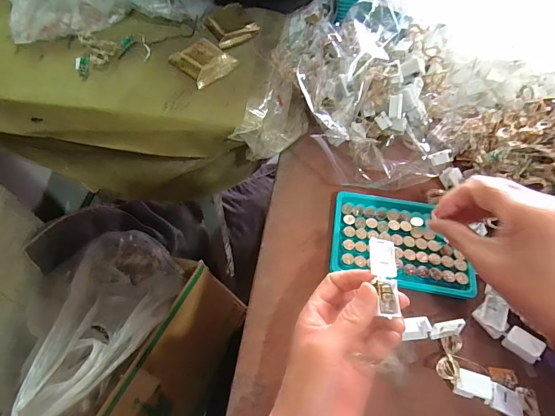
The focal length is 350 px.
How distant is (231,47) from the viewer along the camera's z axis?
46.7 cm

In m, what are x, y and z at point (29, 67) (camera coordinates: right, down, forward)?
(-0.339, -0.192, 0.464)

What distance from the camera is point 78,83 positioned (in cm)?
44.3

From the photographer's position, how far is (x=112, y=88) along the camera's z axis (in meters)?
0.437

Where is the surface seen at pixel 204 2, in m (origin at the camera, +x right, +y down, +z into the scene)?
(-0.106, -0.296, 0.503)

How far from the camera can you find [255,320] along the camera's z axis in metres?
0.317

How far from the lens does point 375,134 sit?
421mm

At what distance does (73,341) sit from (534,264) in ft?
1.608

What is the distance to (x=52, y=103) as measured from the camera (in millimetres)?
414

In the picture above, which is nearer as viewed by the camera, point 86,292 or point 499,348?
point 499,348

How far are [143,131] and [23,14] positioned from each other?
0.287m

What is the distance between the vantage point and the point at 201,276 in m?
0.582

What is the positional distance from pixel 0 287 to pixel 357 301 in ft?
2.162

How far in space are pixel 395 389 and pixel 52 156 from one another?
0.587 m

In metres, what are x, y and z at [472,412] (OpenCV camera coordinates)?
(0.155, 0.163, 0.290)

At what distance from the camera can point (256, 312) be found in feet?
1.056

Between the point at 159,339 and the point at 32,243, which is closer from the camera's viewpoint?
the point at 159,339

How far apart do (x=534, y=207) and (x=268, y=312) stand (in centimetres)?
21.6

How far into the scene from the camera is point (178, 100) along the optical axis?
0.421 meters

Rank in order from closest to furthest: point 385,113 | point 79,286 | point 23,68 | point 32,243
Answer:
point 385,113 < point 23,68 < point 79,286 < point 32,243

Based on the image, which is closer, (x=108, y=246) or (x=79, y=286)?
(x=79, y=286)

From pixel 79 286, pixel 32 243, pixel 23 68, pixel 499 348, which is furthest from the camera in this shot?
pixel 32 243

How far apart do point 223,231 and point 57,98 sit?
360mm
